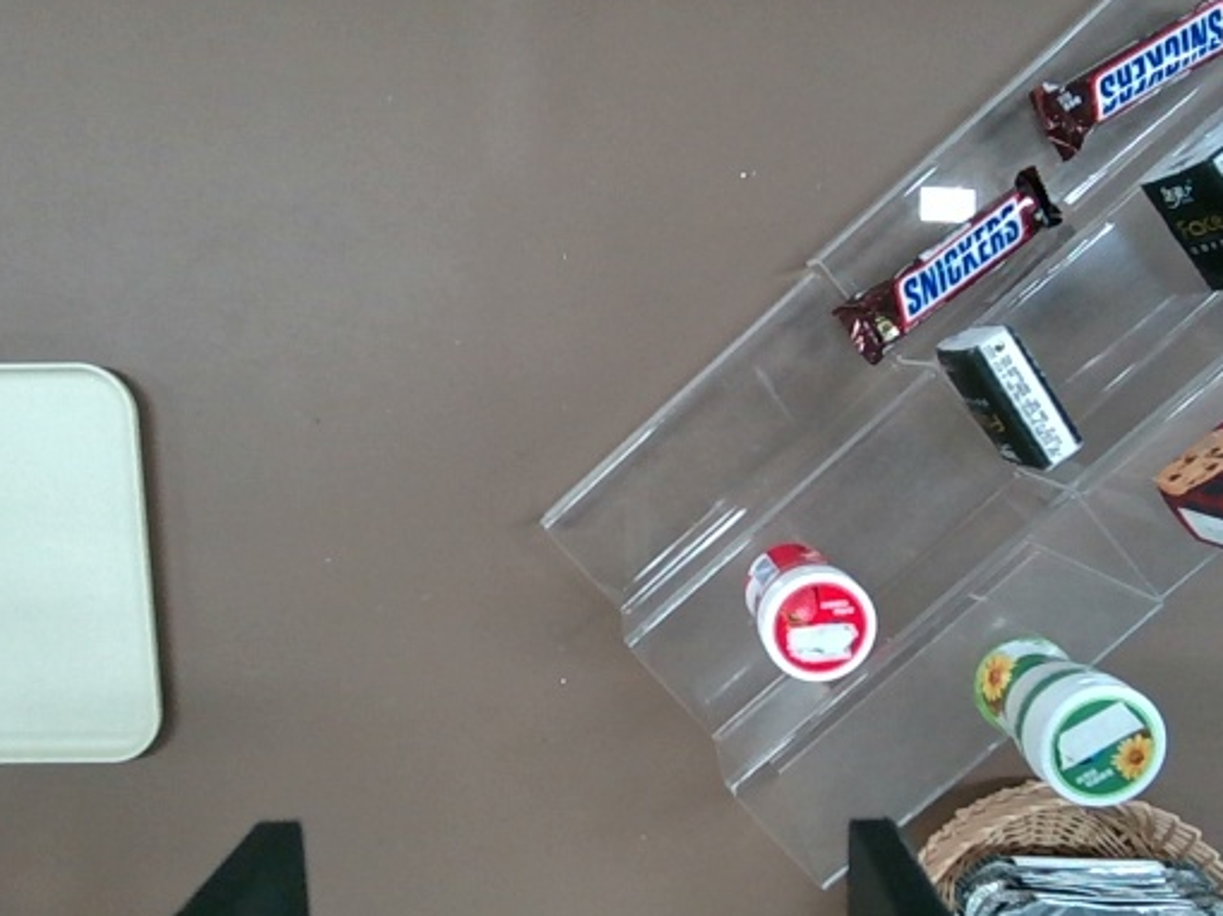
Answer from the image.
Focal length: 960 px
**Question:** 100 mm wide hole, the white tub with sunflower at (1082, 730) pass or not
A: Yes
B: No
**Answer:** A

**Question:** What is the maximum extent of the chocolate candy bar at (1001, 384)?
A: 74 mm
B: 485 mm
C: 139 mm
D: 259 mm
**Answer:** A

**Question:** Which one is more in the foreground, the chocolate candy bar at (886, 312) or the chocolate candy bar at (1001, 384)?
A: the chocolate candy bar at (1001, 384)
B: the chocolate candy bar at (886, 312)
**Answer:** A

